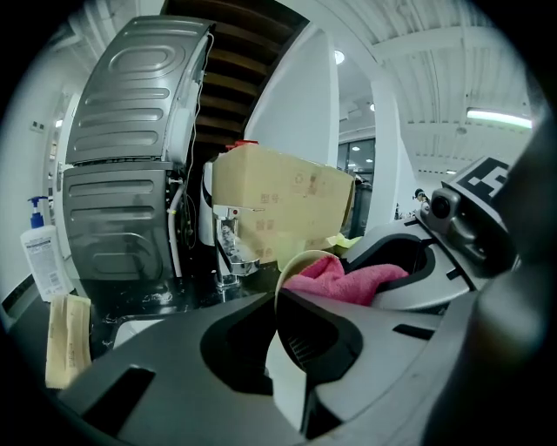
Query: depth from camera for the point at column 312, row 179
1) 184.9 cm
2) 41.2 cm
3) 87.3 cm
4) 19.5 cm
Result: 2)
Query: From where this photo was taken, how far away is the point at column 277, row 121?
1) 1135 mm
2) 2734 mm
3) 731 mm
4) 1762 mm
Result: 1)
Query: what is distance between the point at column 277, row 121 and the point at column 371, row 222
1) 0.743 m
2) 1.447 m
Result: 2)
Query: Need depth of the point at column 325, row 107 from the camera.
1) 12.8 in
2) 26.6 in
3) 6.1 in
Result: 2)
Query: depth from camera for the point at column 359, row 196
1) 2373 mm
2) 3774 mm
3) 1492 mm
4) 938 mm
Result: 3)
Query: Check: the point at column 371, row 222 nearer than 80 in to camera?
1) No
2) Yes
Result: 2)
